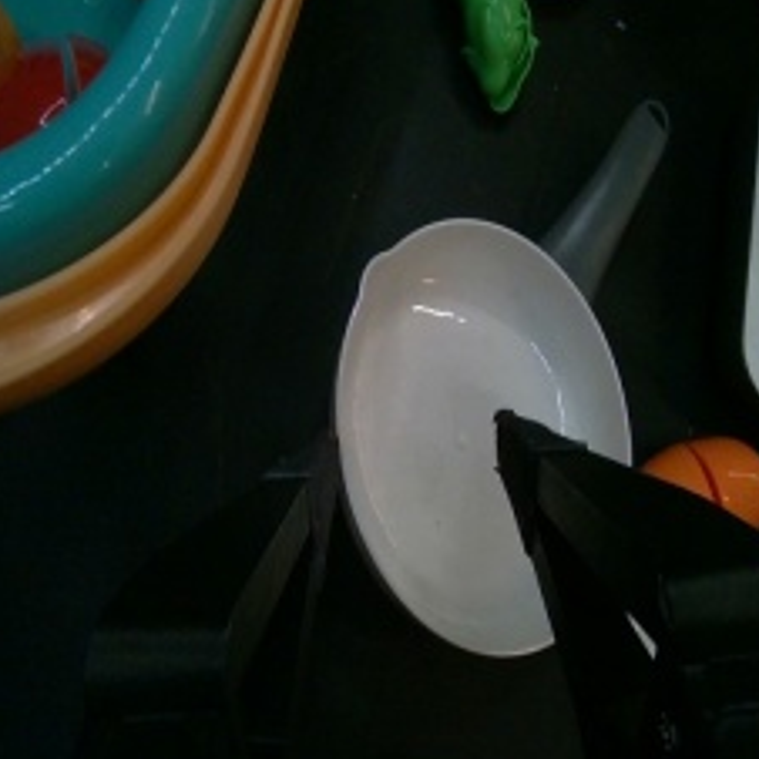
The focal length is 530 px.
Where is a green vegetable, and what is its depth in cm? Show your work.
Position in the image: (495, 15)
Edges: (464, 23), (530, 6)
Apparent size = √((530 - 464)² + (23 - 6)²) = 68 px
Physical size ≈ 3.3 cm
Distance = focal length × physical size / apparent size = 530 × 3.3 / 68 = 25.7 cm
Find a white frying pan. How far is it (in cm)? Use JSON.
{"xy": [465, 384], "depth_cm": 23.0}
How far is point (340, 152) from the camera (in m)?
0.243
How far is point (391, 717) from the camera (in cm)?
21.1
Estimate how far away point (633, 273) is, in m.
0.277
